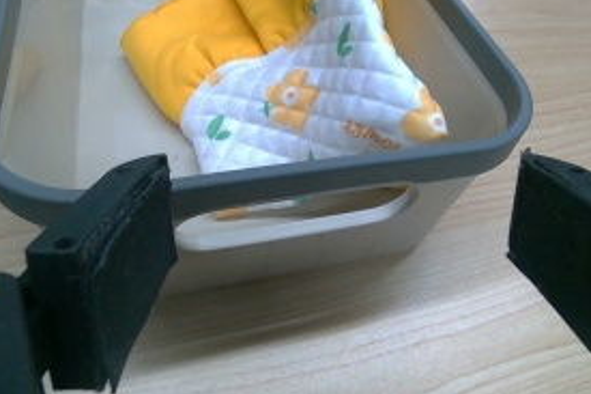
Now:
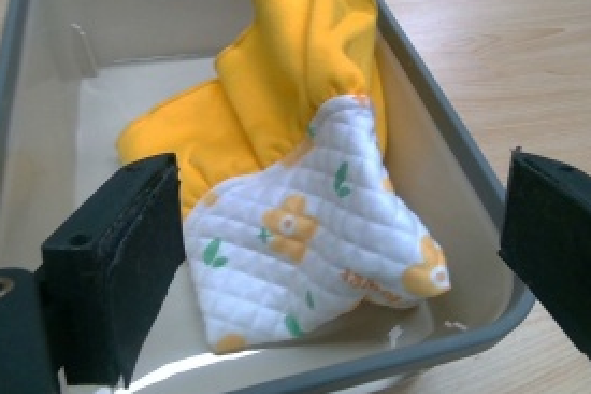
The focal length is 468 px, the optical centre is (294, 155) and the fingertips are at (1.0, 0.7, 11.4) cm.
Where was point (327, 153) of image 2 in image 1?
[330, 22]
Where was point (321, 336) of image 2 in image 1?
[321, 209]
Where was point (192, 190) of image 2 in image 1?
[197, 71]
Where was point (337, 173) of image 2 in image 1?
[339, 37]
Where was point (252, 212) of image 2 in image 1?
[255, 89]
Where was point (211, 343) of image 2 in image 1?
[214, 209]
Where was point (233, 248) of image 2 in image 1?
[236, 124]
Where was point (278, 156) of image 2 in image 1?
[281, 40]
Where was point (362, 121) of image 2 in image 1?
out of view
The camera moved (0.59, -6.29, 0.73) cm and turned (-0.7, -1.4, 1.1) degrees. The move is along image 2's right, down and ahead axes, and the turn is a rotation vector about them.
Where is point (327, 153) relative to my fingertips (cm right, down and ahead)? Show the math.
Match in image 1: (330, 22)
Lens distortion: small
Corrected for the turn = (330, 22) rotated by (0.7, 1.4, -1.1) degrees = (339, 15)
Parallax in y = 15 - 153 = -138 px
Pixels from centre = 15 - 155 = -140 px
Depth = (focal length * move down - pixels from centre * move ahead) / parallax = (468 * (-6.29) - (-140) * 0.73) / (-138) = (-2943.72 - (-102.2)) / (-138) = -2841.52 / (-138) = 20.6 cm
Right of the camera = (x - centre x) * depth / focal length = (327 - 294) * 20.6 / 468 = 1.5 cm
Down from the camera = (y - centre y) * depth / focal length = (153 - 155) * 20.6 / 468 = -0.1 cm
From the fingertips = (right, down, depth) - fingertips = (1.5, -0.1, 20.6) - (1.0, 0.7, 11.4) = (0.5, -0.8, 9.2) cm
Is that point where the fingertips would close? no
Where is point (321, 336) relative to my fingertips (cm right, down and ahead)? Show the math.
Match in image 1: (321, 209)
Lens distortion: small
Corrected for the turn = (321, 209) rotated by (0.7, 1.4, -1.1) degrees = (333, 203)
Parallax in y = 203 - 336 = -133 px
Pixels from centre = 203 - 155 = 48 px
Depth = (focal length * move down - pixels from centre * move ahead) / parallax = (468 * (-6.29) - 48 * 0.73) / (-133) = (-2943.72 - 35.04) / (-133) = -2978.76 / (-133) = 22.4 cm
Right of the camera = (x - centre x) * depth / focal length = (321 - 294) * 22.4 / 468 = 1.3 cm
Down from the camera = (y - centre y) * depth / focal length = (336 - 155) * 22.4 / 468 = 8.7 cm
From the fingertips = (right, down, depth) - fingertips = (1.3, 8.7, 22.4) - (1.0, 0.7, 11.4) = (0.3, 8.0, 11.0) cm
Is that point where the fingertips would close? no
